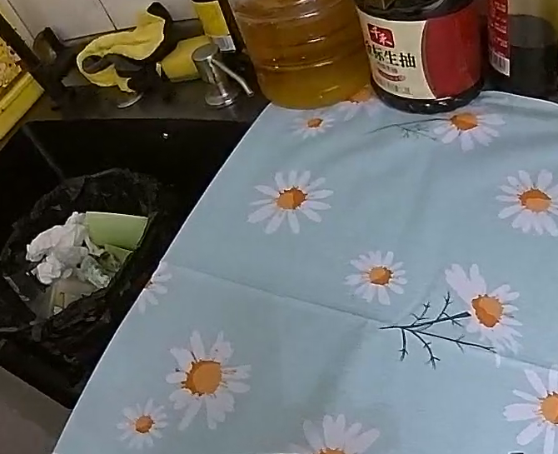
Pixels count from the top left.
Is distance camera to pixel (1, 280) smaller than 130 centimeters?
Yes.
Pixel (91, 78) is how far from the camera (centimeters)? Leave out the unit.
63.3
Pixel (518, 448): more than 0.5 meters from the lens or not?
No.
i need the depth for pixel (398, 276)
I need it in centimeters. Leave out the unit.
32.9
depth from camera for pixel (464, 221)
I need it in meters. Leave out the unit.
0.340
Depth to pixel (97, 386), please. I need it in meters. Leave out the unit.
0.340
